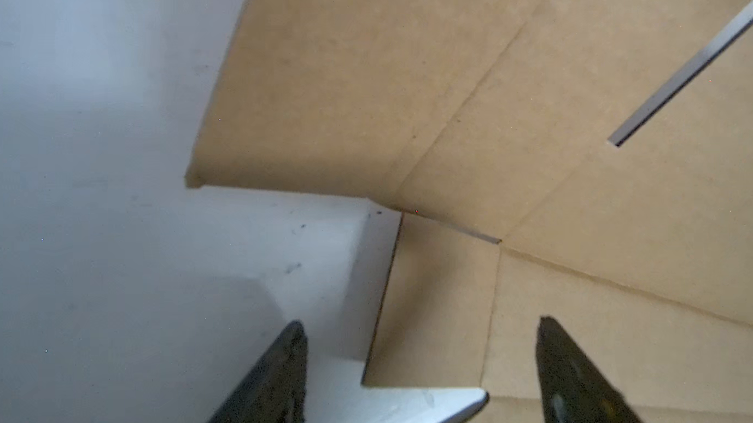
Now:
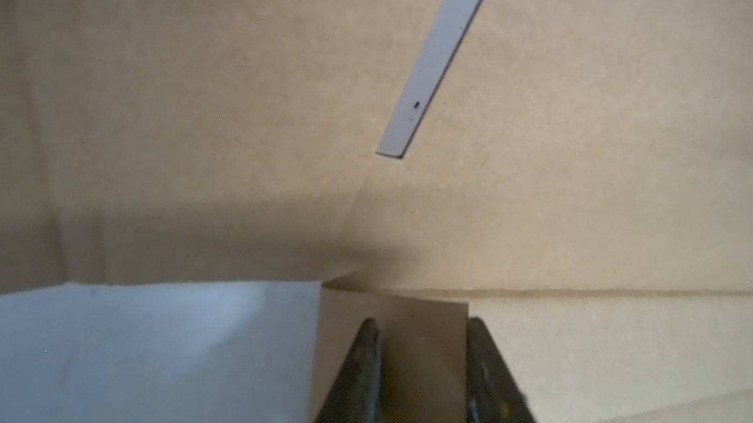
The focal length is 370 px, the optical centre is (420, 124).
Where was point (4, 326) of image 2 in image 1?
[322, 236]
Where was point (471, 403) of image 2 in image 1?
on the gripper
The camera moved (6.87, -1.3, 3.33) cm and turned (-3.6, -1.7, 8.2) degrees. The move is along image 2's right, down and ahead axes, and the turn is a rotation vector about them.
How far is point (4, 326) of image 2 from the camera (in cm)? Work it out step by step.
Same point in image 1: (322, 236)
Lens distortion: small, but non-square pixels can throw off triangulation
Depth by eye ≈ 8.0 cm
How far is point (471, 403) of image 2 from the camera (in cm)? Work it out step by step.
Same point in image 1: it moves with the camera, so can't triangulate
Depth by eye ≈ 7.3 cm
